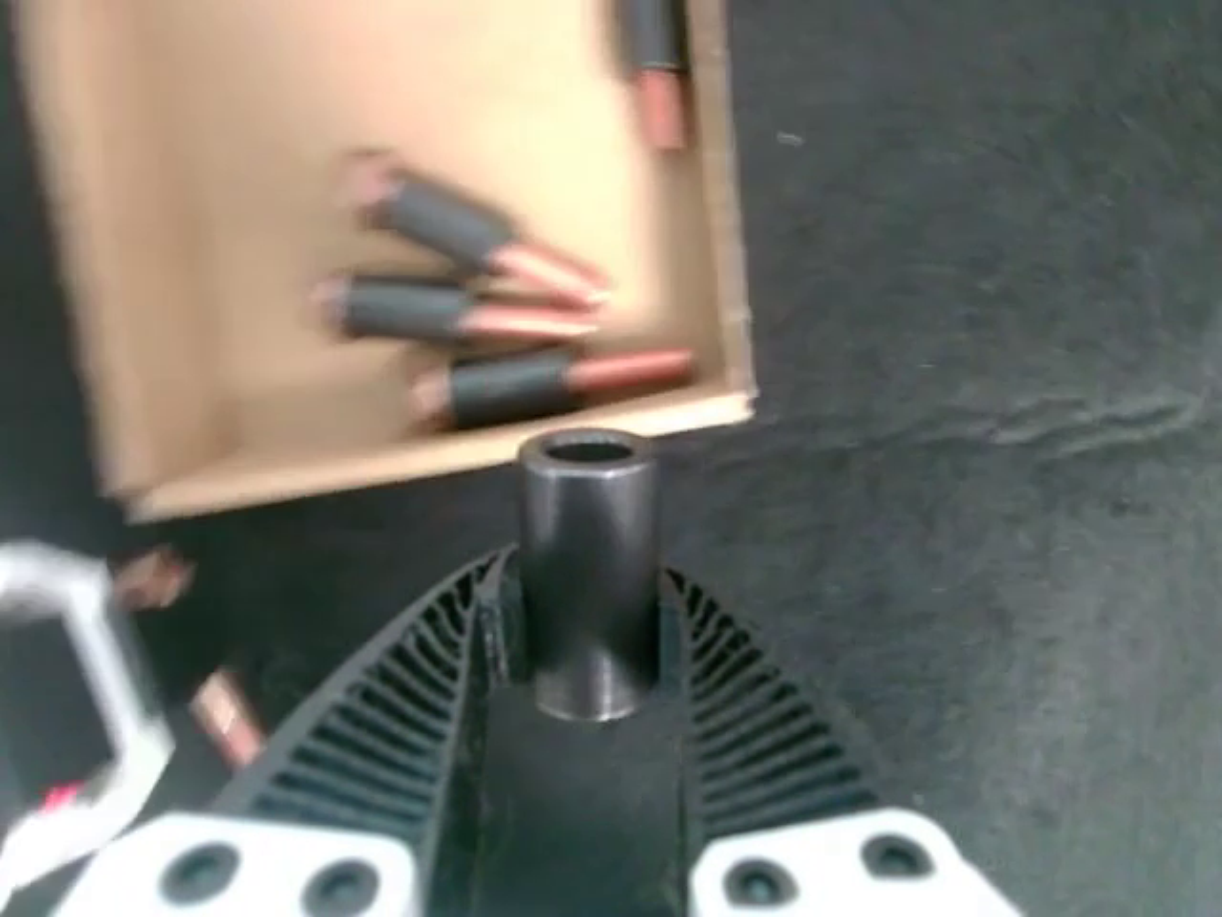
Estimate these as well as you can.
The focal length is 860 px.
### If the robot shifts sideways to the camera's right, does it go away from or toward the box near 197,123?
Away from.

### Which way should the box near 197,123 slide to get farther from the centre of the photo, left or right?
Left.

